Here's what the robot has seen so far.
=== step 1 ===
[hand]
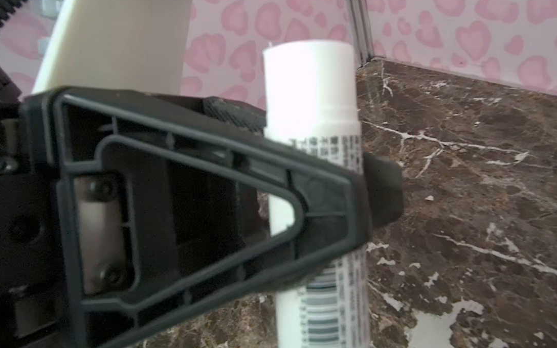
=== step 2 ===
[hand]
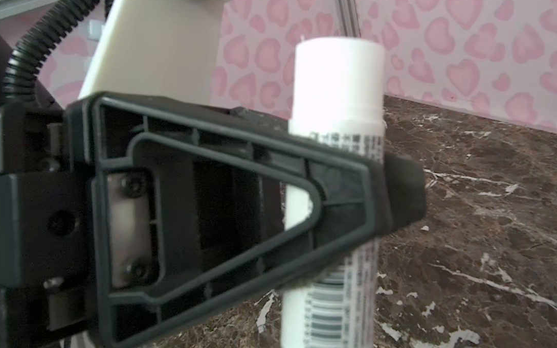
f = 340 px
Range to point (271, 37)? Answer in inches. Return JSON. {"result_in": 29.4}
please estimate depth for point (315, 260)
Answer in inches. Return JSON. {"result_in": 3.0}
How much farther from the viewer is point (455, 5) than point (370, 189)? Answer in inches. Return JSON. {"result_in": 20.6}
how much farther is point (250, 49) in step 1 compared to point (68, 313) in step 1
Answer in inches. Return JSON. {"result_in": 24.4}
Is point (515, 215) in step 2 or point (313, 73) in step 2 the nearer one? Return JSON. {"result": "point (313, 73) in step 2"}
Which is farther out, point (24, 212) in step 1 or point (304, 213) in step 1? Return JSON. {"result": "point (24, 212) in step 1"}
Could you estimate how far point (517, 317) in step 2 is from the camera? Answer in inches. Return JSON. {"result_in": 13.4}
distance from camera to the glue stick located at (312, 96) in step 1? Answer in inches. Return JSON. {"result_in": 3.1}
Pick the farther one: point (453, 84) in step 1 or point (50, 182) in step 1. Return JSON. {"result": "point (453, 84) in step 1"}
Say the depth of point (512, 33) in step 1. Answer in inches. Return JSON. {"result_in": 21.2}
